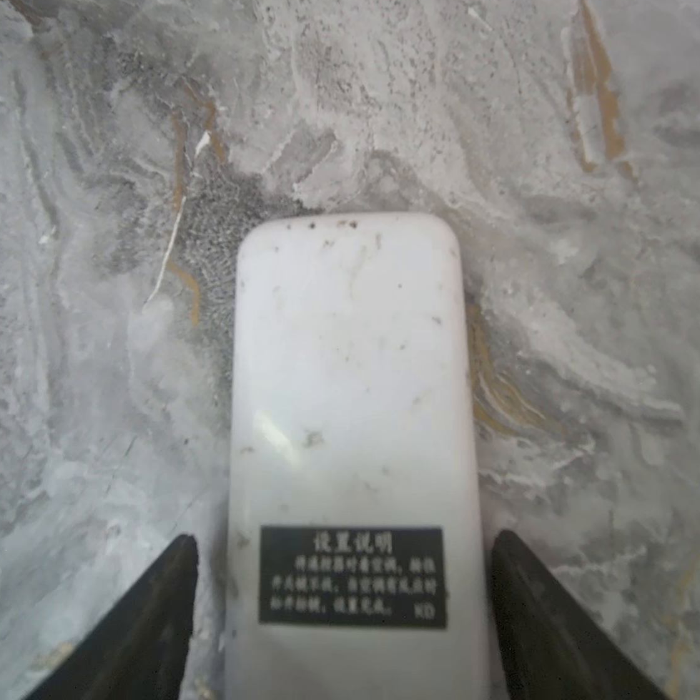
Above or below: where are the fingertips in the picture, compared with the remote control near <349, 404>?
below
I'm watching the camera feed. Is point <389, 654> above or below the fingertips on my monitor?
below
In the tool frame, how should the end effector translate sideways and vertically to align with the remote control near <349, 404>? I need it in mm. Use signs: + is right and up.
[3, 32]
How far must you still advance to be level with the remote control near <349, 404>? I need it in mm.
11
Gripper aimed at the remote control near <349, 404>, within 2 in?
yes
